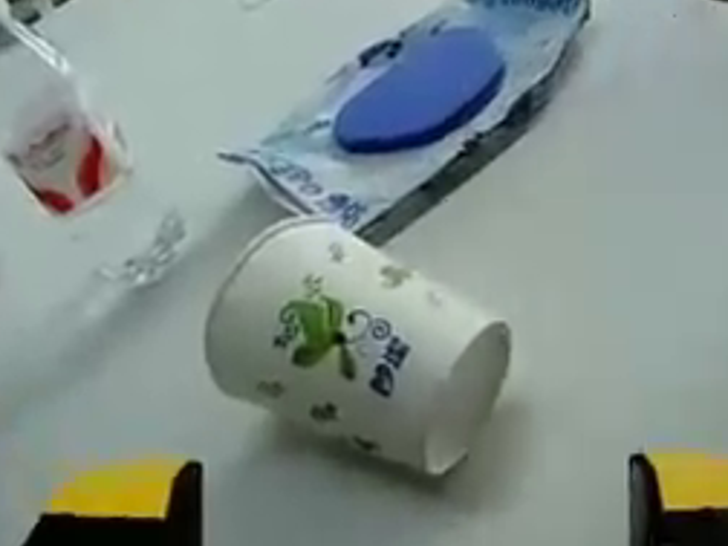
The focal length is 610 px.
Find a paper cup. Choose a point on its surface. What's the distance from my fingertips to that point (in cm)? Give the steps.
Where the fingertips would meet: pixel (404, 429), depth ≈ 12.4 cm
Paper cup: pixel (356, 348), depth ≈ 16.9 cm
Ahead = object depth - fingertip depth = 16.9 - 12.4 = 4.5 cm
Right of the fingertips ≈ -1.4 cm
Down from the fingertips ≈ -0.7 cm
Straight-line distance = sqrt(ahead^2 + right^2 + down^2) = sqrt(4.5^2 + (-1.4)^2 + (-0.7)^2) = 4.8 cm
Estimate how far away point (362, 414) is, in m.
0.166
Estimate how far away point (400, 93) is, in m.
0.330
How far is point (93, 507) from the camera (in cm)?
8.3
